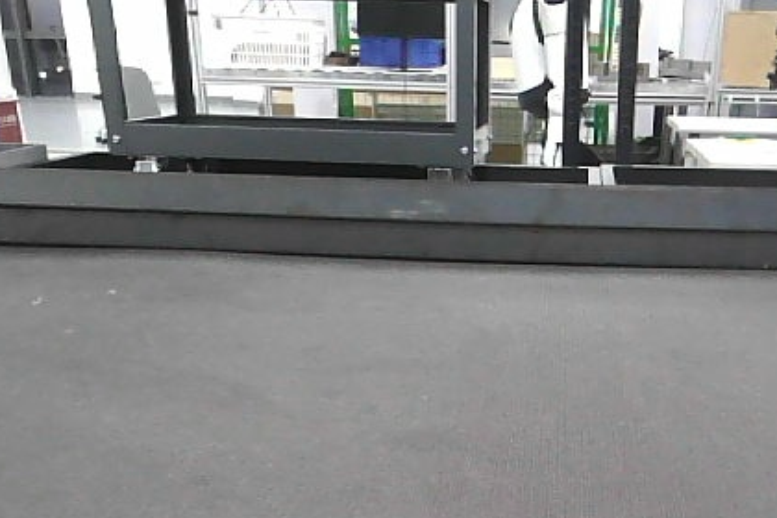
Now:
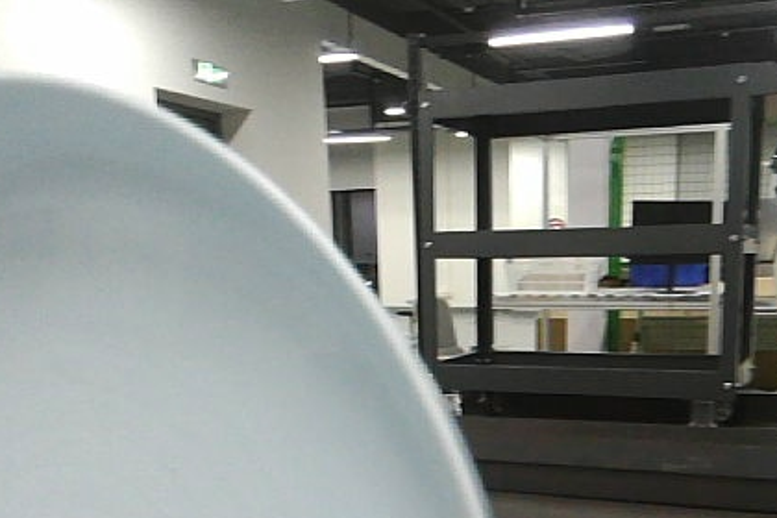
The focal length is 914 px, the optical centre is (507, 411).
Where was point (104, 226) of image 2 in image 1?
out of view
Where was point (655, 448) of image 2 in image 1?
[384, 194]
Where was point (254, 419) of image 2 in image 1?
out of view
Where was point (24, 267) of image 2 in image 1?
out of view
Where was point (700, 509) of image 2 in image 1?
[435, 264]
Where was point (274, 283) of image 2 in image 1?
out of view
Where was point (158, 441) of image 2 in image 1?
out of view
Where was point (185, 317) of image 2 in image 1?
out of view
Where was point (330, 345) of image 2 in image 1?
out of view
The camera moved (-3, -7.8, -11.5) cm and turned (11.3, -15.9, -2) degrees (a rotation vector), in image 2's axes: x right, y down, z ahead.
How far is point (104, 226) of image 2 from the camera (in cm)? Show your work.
Match in image 1: out of view, so can't triangulate
Depth ≈ 15.3 cm
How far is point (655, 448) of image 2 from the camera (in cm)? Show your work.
Match in image 1: (384, 194)
Lens distortion: small
Without the rotation = (384, 194) rotated by (-11.3, 15.9, 2) degrees = (644, 379)
Parallax in y = 379 − 448 = -69 px
Pixels from centre = 379 − 411 = -32 px
Depth = (focal length × move down − pixels from centre × move ahead) ÷ parallax = (914 × (-7.8) − (-32) × (-11.5)) ÷ (-69) = (-7129.2 − 368) ÷ (-69) = -7497.2 ÷ (-69) = 108.7 cm
